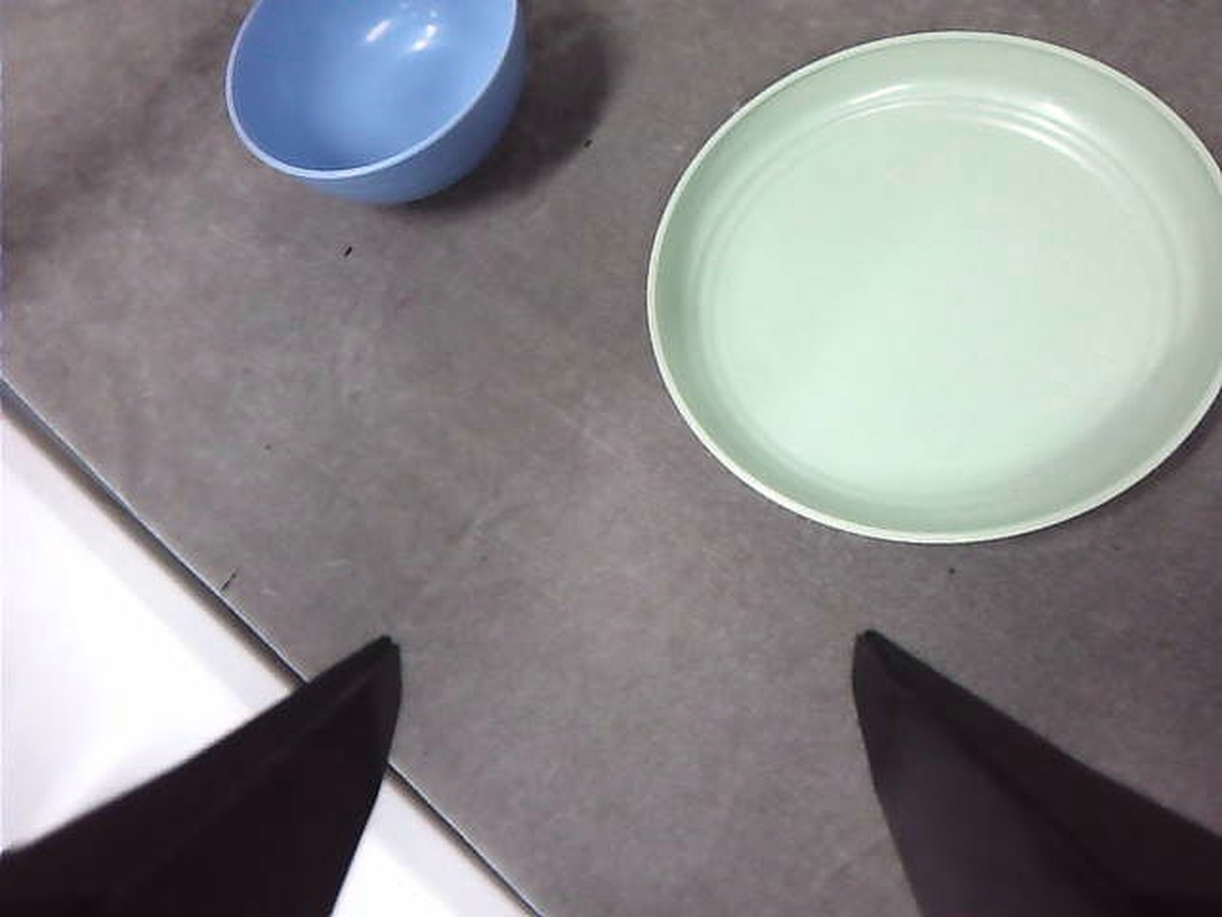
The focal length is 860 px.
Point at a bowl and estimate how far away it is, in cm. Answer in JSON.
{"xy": [379, 90], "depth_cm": 42.5}
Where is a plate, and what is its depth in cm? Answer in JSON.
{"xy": [940, 283], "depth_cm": 32.8}
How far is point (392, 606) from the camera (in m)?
0.343
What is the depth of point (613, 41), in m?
0.404
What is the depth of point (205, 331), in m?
0.409
